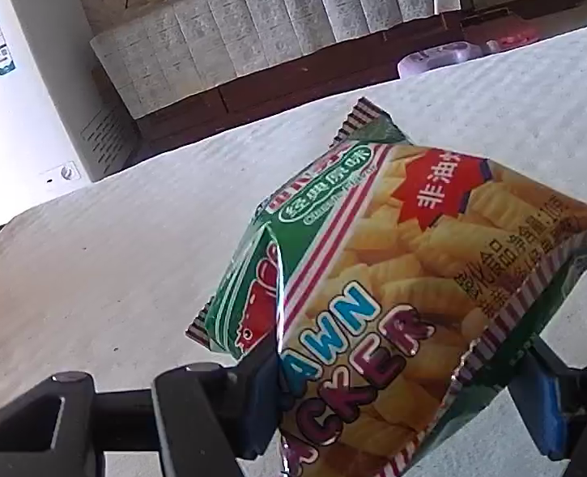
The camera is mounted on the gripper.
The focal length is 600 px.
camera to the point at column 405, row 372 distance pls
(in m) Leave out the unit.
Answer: 0.118
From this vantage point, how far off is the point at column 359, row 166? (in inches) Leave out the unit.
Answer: 5.7
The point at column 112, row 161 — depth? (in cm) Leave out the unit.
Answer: 207.2
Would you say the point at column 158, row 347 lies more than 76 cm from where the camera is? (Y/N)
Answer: N
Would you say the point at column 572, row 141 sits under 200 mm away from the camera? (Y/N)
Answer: N
